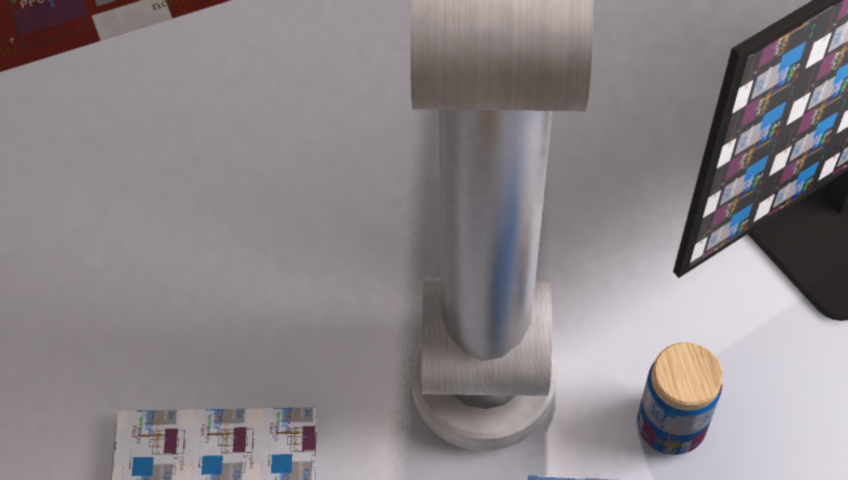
Query: What distance separates point (464,199) from the camera?
A. 3.5ft B. 10.3ft C. 6.0ft D. 17.7ft
Result: A
Query: Distance of the jar at (679,398) from the lens?
A. 2.6ft B. 4.2ft C. 6.6ft D. 10.4ft
Result: B
Query: How far is it from the jar at (679,398) over to point (185,231)?
A. 0.3ft B. 0.6ft C. 1.0ft D. 1.7ft
Result: D
Query: For this image, is point (157,422) less than 2ft away from the camera?
A. Yes B. No
Result: B
Query: depth from camera for point (413,386)
A. 7.7ft B. 4.5ft
Result: B
Query: What depth would a depth sensor at the camera report for point (352,358)?
A. 4.6ft B. 2.3ft
Result: A
